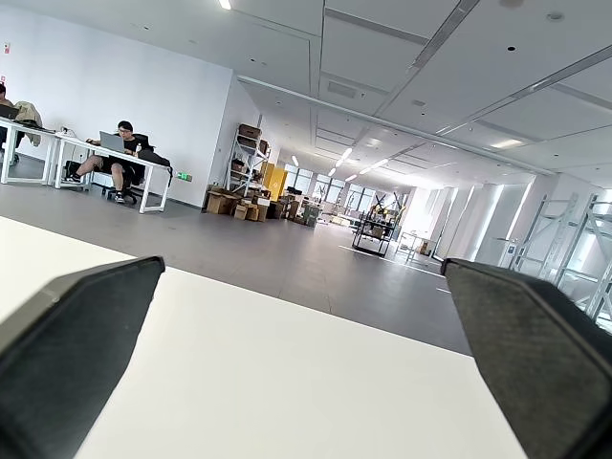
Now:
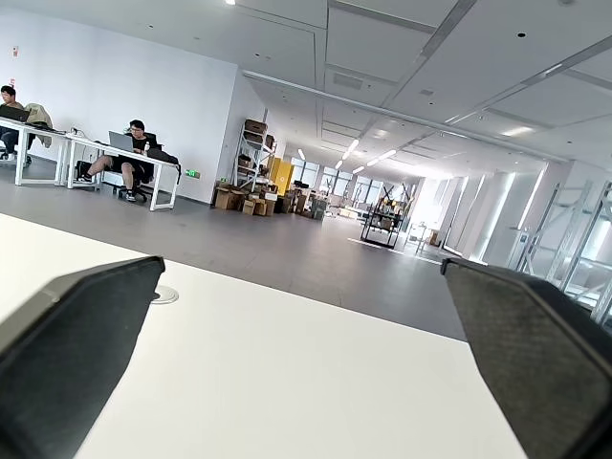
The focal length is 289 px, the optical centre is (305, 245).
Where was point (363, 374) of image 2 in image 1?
[349, 384]
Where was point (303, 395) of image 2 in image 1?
[283, 407]
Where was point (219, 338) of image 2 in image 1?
[196, 344]
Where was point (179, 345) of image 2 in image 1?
[151, 352]
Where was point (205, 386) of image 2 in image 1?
[176, 397]
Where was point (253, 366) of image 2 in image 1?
[231, 375]
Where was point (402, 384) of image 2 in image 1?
[388, 396]
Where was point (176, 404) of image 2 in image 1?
[142, 416]
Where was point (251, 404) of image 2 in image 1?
[226, 418]
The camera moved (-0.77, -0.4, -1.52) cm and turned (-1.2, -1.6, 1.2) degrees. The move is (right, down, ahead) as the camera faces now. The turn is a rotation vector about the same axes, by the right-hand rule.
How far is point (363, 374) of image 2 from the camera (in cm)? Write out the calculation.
Same point in image 1: (349, 384)
Lens distortion: small
Corrected for the turn = (349, 384) rotated by (1.2, 1.6, -1.2) degrees = (360, 376)
Shift in x = 360 - 363 = -3 px, too small to triangulate
Depth by eye ~ 35.2 cm
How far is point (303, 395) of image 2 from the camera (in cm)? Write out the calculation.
Same point in image 1: (283, 407)
Lens distortion: small
Corrected for the turn = (283, 407) rotated by (1.2, 1.6, -1.2) degrees = (295, 399)
Shift in x = 295 - 303 = -8 px, too small to triangulate
Depth by eye ~ 29.2 cm
